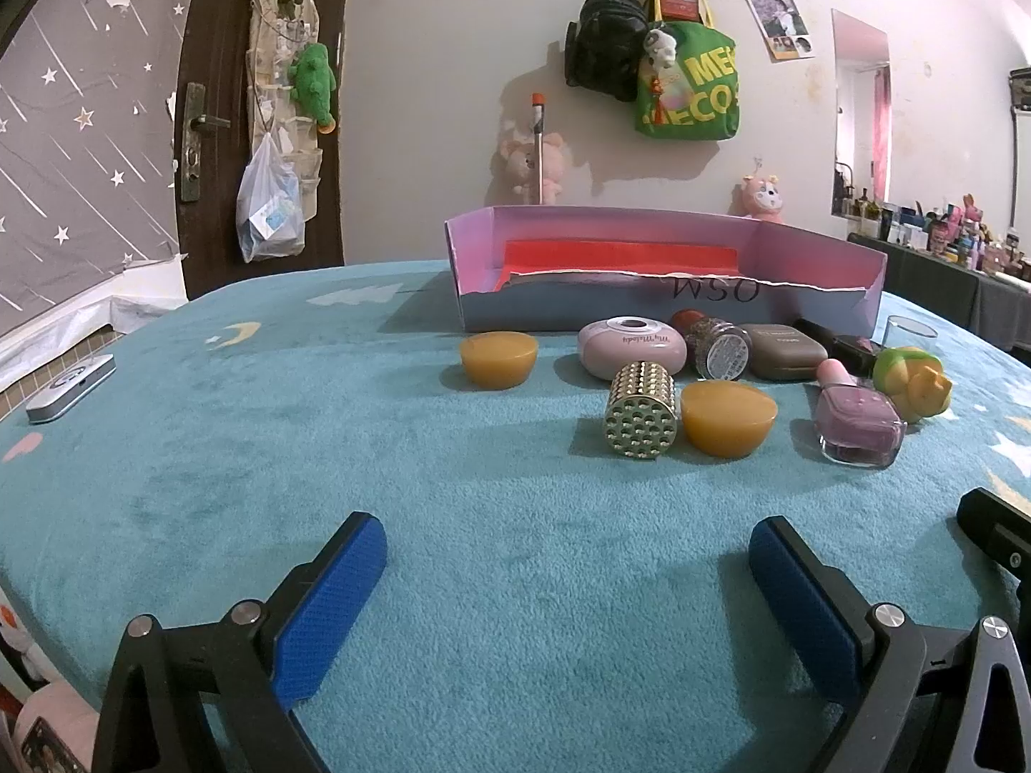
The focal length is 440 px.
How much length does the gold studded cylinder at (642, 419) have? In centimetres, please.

3.6 centimetres

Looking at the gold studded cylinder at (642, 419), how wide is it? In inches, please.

0.9 inches

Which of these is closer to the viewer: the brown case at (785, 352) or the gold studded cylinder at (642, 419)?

the gold studded cylinder

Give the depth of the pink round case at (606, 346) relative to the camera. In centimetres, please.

19.6 centimetres

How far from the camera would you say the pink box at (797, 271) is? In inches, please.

15.3 inches

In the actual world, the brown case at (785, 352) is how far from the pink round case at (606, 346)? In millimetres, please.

94 millimetres

